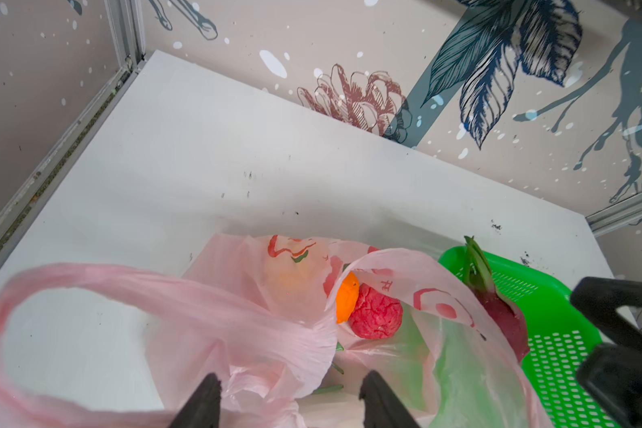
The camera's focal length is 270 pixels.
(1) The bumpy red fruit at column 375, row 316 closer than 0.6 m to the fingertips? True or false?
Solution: True
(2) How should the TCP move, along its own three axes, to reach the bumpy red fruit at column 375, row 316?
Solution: Right by 0.108 m, down by 0.161 m, forward by 0.201 m
